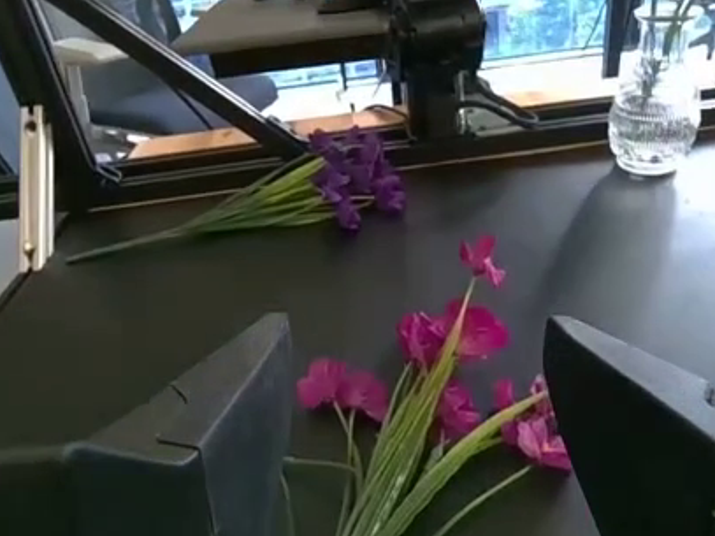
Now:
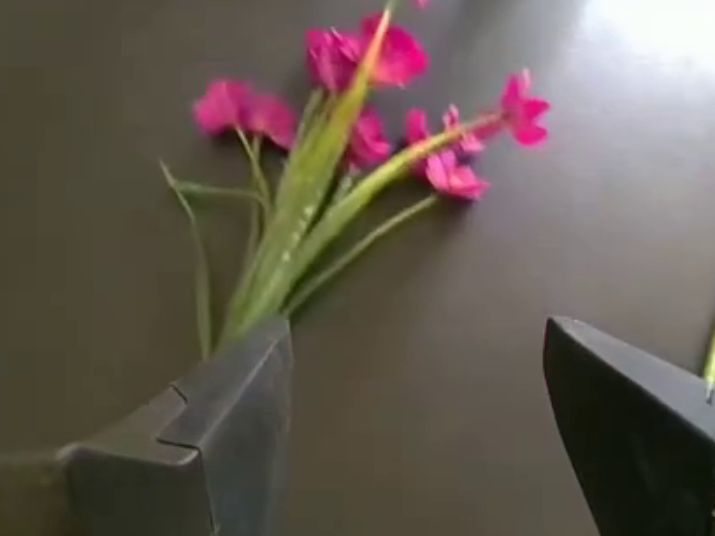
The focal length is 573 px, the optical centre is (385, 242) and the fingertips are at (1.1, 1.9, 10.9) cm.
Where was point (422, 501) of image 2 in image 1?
out of view
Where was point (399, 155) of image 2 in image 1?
[489, 421]
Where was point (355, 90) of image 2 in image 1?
[443, 362]
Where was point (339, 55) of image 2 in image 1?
[428, 333]
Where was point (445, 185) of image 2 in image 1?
[537, 453]
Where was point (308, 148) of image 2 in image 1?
[400, 416]
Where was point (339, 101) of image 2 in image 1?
[429, 373]
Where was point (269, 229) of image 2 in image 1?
[361, 498]
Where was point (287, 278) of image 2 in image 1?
out of view
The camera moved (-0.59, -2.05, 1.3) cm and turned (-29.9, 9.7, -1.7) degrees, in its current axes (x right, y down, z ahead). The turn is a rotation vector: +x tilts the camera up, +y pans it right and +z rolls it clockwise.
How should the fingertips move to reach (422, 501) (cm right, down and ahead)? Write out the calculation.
In image 1: out of view, so can't triangulate
Depth ≈ 21.5 cm
Right of the camera = (x - centre x) × depth / focal length = (422 - 385) × 21.5 / 573 = 1.4 cm
Down from the camera = (y - centre y) × depth / focal length = (501 - 242) × 21.5 / 573 = 9.7 cm
From the fingertips = (right, down, depth) - fingertips = (1.4, 9.7, 21.5) - (1.1, 1.9, 10.9) = (0.3, 7.8, 10.6) cm
If I closed now, would that point be between the fingertips? no
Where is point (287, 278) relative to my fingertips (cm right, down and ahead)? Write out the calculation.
In image 1: out of view, so can't triangulate
Depth ≈ 23.4 cm
Right of the camera = (x - centre x) × depth / focal length = (287 - 385) × 23.4 / 573 = -4.0 cm
Down from the camera = (y - centre y) × depth / focal length = (278 - 242) × 23.4 / 573 = 1.5 cm
From the fingertips = (right, down, depth) - fingertips = (-4.0, 1.5, 23.4) - (1.1, 1.9, 10.9) = (-5.1, -0.4, 12.5) cm
If I closed now, would that point be between the fingertips? no
